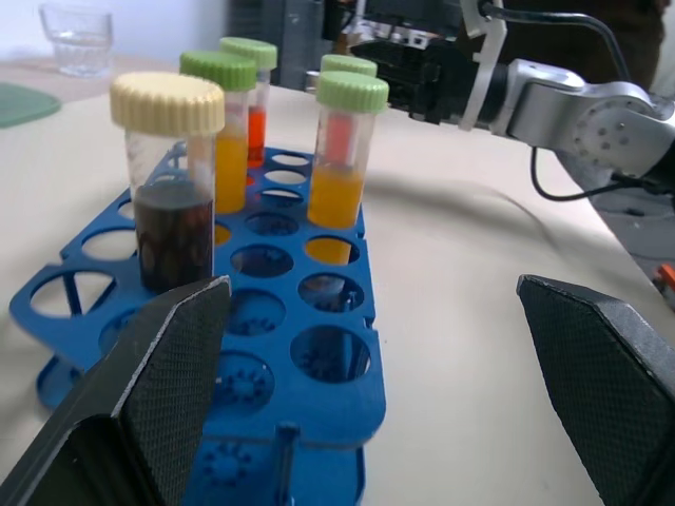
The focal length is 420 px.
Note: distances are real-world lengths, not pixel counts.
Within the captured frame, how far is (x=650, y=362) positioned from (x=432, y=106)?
0.322m

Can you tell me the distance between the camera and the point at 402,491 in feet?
0.514

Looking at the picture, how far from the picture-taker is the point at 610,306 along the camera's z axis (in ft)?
0.241

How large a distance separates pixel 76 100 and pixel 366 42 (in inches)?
15.12

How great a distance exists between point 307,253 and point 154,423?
0.155m

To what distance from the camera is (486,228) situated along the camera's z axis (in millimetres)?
367

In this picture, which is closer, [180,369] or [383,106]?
[180,369]

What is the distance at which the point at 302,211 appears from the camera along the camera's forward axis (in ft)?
0.784

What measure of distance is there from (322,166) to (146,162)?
100mm

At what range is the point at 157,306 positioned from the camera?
75 mm

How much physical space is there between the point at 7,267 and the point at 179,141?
0.174 meters

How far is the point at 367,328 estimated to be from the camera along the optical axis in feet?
0.523

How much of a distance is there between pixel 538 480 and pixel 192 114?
7.45 inches

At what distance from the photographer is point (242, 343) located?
143 millimetres

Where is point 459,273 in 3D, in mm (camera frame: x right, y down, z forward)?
(86, 14, 296)

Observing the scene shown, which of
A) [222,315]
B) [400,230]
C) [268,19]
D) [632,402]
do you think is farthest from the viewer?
[268,19]

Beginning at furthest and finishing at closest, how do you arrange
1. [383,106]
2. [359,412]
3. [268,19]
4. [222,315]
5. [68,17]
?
[268,19], [68,17], [383,106], [359,412], [222,315]

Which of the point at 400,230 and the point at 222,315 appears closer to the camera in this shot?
the point at 222,315

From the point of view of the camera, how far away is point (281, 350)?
0.470 ft

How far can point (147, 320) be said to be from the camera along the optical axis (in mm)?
71

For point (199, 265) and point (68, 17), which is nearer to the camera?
point (199, 265)

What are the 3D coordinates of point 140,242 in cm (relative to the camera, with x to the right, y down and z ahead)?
(-7.0, -0.4, 14.7)

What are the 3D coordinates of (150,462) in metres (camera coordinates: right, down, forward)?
(-0.028, 0.031, 0.061)
